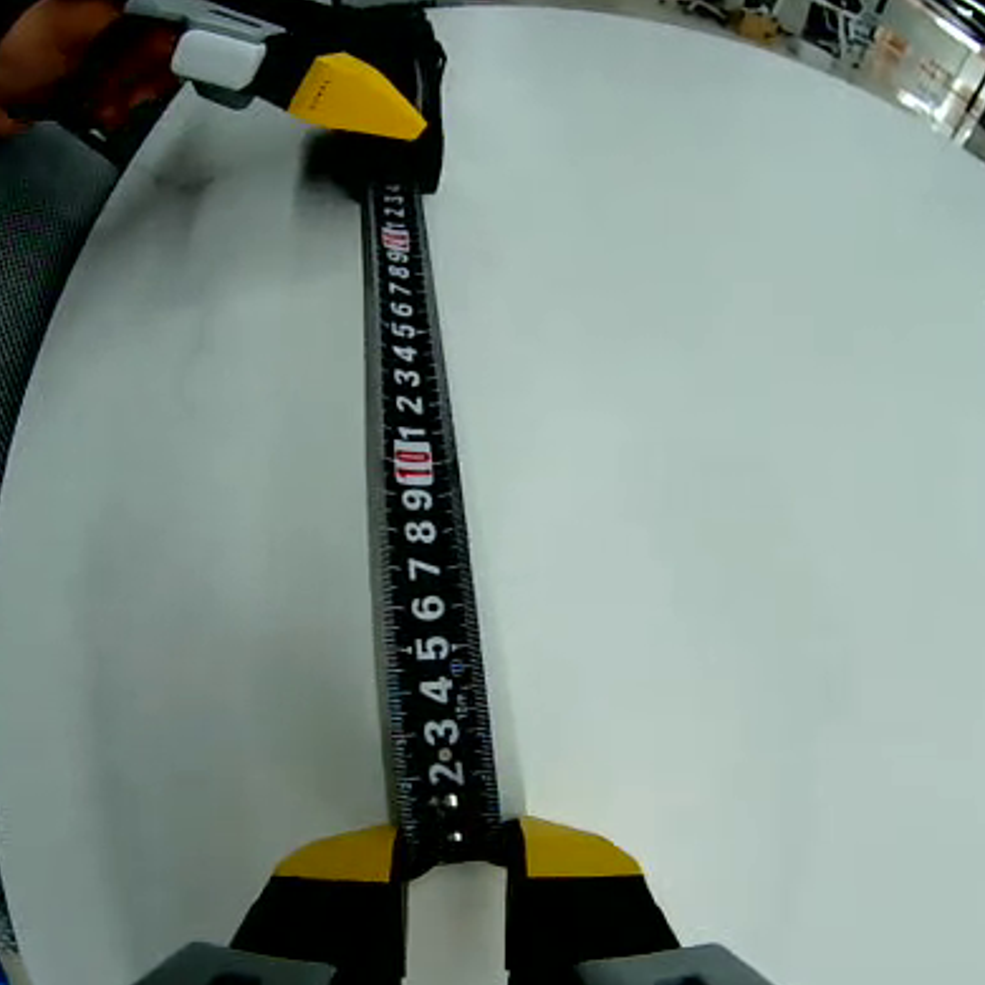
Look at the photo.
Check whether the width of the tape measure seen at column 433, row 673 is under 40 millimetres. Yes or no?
Yes.
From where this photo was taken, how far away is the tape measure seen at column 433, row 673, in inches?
About 4.8 inches.
